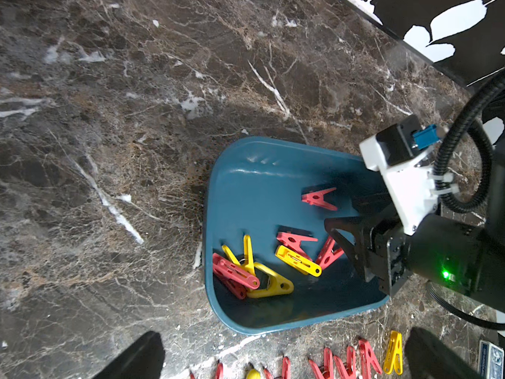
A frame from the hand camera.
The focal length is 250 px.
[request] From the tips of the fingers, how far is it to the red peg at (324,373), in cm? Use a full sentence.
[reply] Measured from the fingertips, the red peg at (324,373) is 27.4 cm away.
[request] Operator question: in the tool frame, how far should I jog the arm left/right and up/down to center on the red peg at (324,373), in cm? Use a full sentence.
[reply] The alignment correction needed for the red peg at (324,373) in gripper coordinates is 5.3 cm to the right and 23.8 cm down.
